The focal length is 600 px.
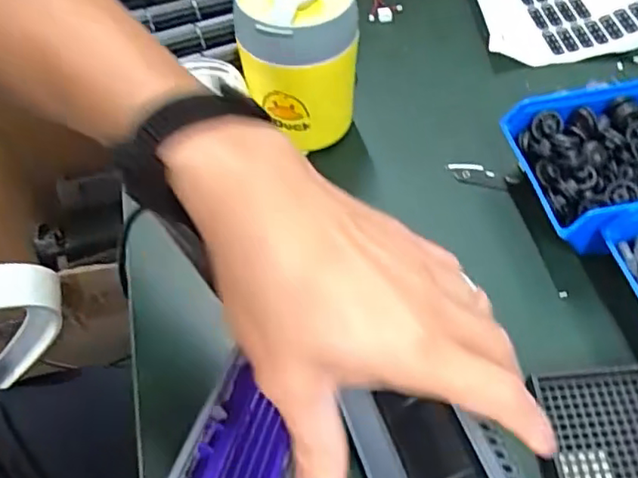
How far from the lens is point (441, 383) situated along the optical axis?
0.791 feet

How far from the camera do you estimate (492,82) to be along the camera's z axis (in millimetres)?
566

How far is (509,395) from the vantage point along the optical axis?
0.246 metres

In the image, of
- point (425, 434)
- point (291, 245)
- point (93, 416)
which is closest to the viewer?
point (291, 245)

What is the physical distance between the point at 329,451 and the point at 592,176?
303 millimetres

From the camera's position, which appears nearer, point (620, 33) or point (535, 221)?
point (535, 221)

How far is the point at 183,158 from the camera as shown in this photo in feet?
0.764

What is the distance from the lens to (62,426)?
0.526 metres

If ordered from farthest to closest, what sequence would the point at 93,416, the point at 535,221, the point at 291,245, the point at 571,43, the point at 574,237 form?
the point at 571,43, the point at 93,416, the point at 535,221, the point at 574,237, the point at 291,245

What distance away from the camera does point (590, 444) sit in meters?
0.357

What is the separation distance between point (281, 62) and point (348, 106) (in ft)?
0.216

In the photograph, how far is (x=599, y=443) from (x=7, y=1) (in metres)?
0.395

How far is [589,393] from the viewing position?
372 mm

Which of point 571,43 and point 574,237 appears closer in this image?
point 574,237

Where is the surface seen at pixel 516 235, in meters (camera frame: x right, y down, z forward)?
(0.155, -0.003, 0.463)

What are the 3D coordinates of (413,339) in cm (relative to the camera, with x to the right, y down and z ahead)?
(3.7, 4.0, 23.7)

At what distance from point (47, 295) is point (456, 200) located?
0.387 metres

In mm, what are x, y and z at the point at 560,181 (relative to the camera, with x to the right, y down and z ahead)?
(178, -42, 431)

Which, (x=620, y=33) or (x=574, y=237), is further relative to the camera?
(x=620, y=33)

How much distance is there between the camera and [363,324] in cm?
23.6

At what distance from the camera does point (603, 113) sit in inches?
18.06

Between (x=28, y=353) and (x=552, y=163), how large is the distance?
1.768ft
